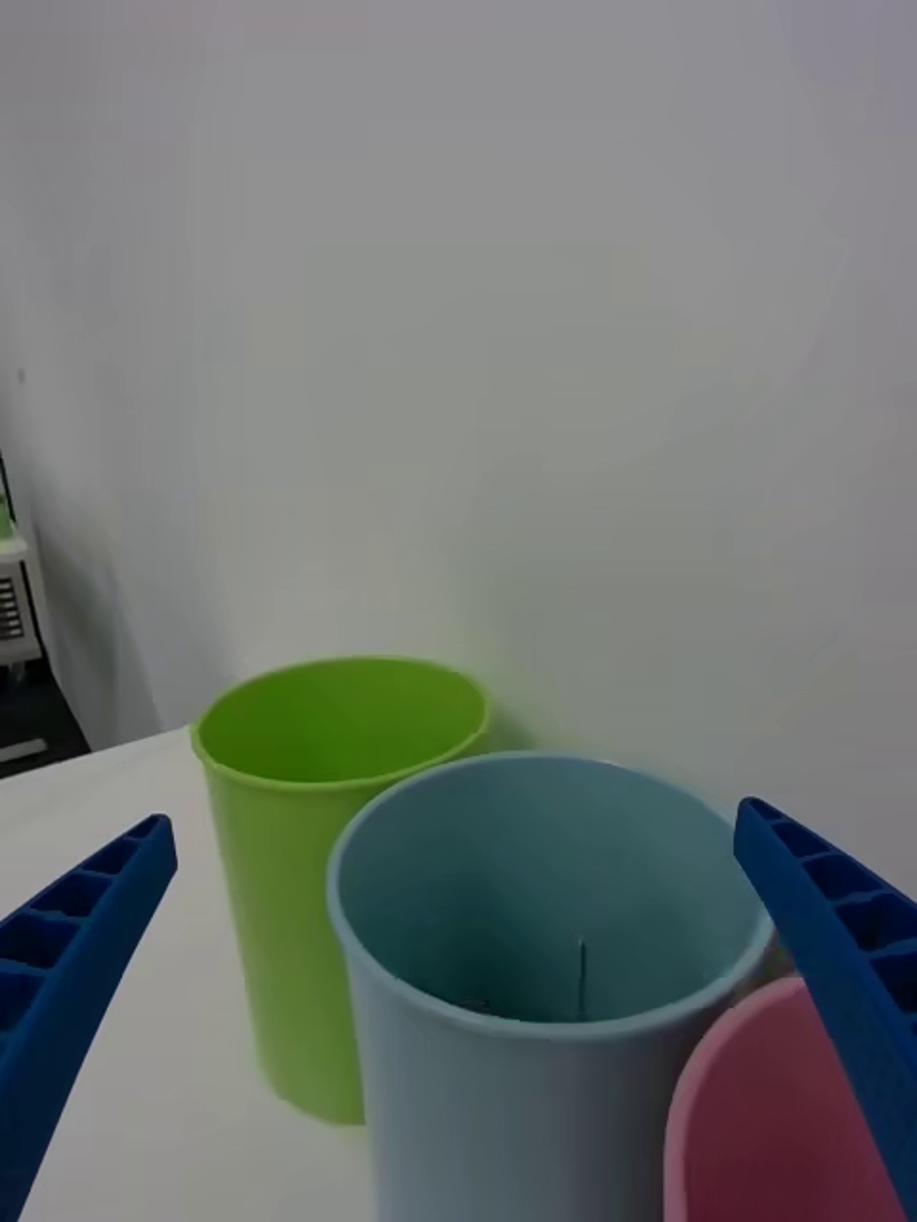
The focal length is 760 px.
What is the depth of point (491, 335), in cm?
39.9
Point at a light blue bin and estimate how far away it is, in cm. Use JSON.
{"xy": [543, 934], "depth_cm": 38.1}
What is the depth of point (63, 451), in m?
1.588
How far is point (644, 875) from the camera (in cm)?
34.5
